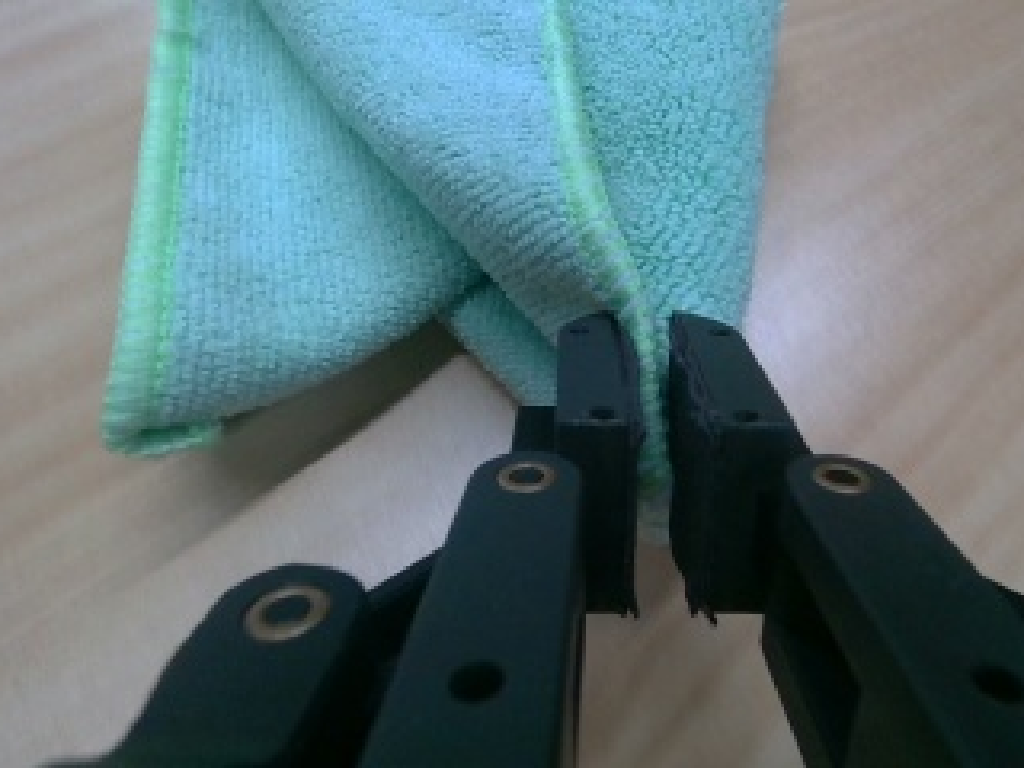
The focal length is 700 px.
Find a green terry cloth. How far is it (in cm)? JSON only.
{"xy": [472, 164], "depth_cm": 11.1}
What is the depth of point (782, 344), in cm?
15.0
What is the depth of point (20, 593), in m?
0.12
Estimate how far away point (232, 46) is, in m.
0.15
